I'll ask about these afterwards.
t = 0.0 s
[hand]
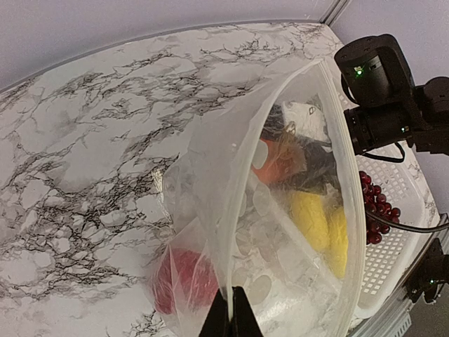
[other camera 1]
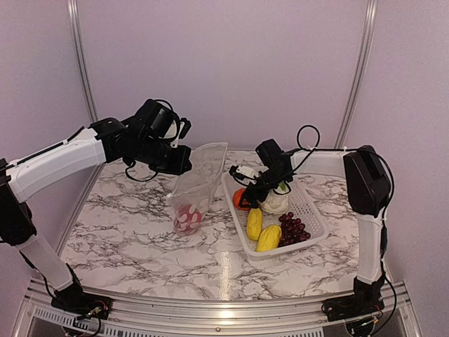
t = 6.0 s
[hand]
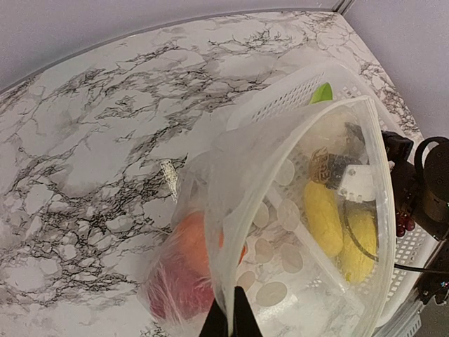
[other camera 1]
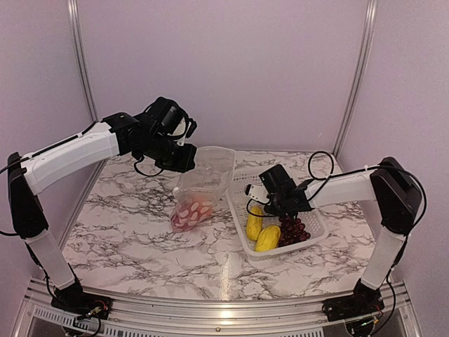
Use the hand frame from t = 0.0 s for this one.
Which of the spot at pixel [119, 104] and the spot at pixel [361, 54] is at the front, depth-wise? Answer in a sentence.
Comparing the spot at pixel [119, 104] with the spot at pixel [361, 54], the nearer to the camera is the spot at pixel [361, 54].
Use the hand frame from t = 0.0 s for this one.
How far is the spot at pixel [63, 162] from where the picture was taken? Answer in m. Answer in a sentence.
The depth of the spot at pixel [63, 162] is 0.311 m.
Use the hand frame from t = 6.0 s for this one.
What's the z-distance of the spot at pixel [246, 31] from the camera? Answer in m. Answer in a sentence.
The spot at pixel [246, 31] appears at a camera distance of 0.442 m.
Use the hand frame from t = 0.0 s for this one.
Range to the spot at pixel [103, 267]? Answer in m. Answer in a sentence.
From the lens, the spot at pixel [103, 267] is about 0.283 m away.
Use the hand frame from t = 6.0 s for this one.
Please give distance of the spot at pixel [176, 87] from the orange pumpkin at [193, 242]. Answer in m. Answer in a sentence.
The actual distance between the spot at pixel [176, 87] and the orange pumpkin at [193, 242] is close to 0.262 m.
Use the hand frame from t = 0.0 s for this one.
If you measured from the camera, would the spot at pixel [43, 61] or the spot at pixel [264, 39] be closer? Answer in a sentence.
Checking the spot at pixel [43, 61] against the spot at pixel [264, 39], the one with less depth is the spot at pixel [43, 61].
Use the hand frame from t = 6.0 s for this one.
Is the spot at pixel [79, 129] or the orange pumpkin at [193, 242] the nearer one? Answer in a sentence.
For the spot at pixel [79, 129] versus the orange pumpkin at [193, 242], closer to the camera is the orange pumpkin at [193, 242].
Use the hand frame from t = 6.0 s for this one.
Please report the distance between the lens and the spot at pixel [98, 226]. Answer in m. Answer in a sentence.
The spot at pixel [98, 226] lies at roughly 0.291 m from the camera.
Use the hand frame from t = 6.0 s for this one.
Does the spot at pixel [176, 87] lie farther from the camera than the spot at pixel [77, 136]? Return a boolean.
true
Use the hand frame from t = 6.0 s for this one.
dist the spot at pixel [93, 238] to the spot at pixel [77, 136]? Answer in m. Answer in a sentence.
A string stretched from the spot at pixel [93, 238] to the spot at pixel [77, 136] would measure 0.161 m.
